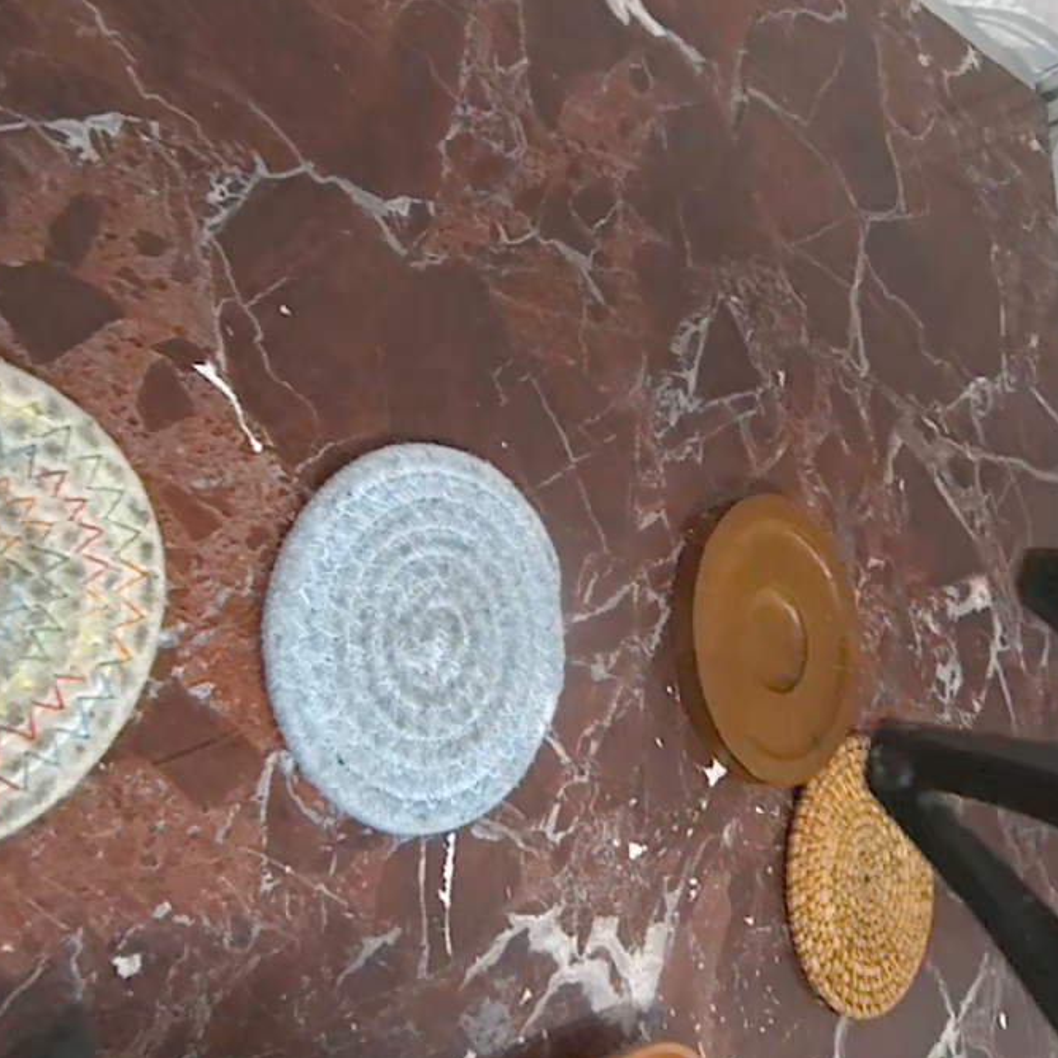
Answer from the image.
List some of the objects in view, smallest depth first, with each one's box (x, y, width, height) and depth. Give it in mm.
- light blue round coaster: [262, 443, 302, 393]; 314 mm
- large brown round plate: [689, 494, 169, 291]; 435 mm

